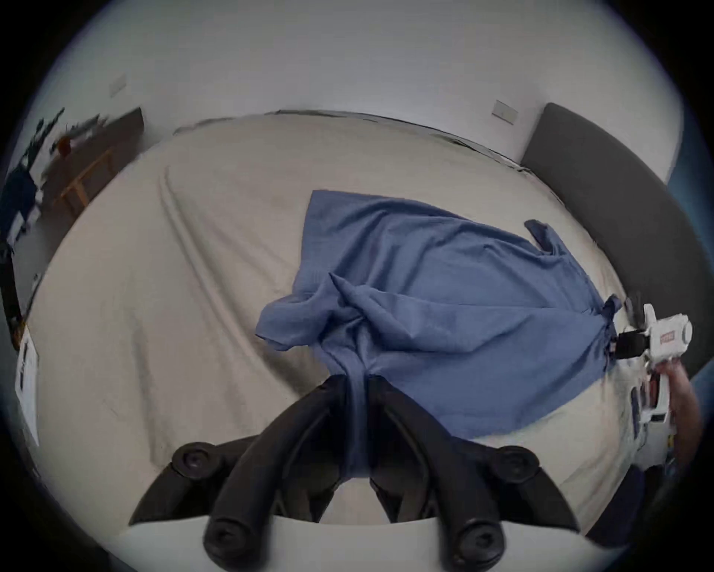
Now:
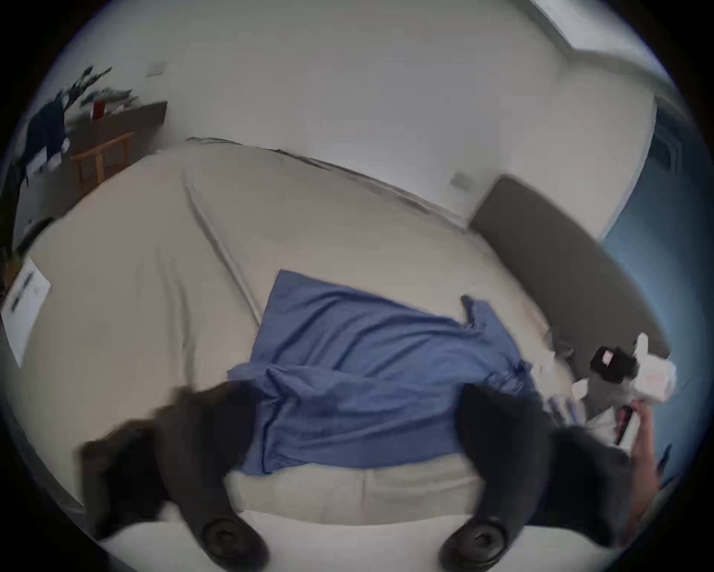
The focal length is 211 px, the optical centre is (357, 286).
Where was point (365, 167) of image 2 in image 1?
[388, 109]
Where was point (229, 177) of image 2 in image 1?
[216, 151]
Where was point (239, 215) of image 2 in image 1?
[226, 191]
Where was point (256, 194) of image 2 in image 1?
[251, 158]
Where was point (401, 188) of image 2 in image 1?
[436, 128]
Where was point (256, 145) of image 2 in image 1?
[251, 114]
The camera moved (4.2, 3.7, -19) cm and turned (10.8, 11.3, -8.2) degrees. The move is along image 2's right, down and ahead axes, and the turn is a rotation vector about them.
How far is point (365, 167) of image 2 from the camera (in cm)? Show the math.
In image 1: (388, 109)
Lens distortion: too large to triangulate
Depth: about 112.9 cm
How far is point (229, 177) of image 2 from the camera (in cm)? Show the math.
In image 1: (216, 151)
Lens distortion: too large to triangulate
Depth: about 58.3 cm
